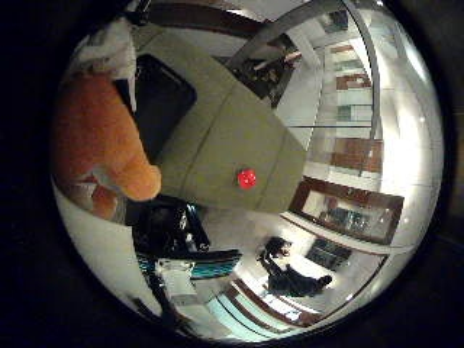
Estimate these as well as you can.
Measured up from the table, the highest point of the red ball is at 74 millimeters.
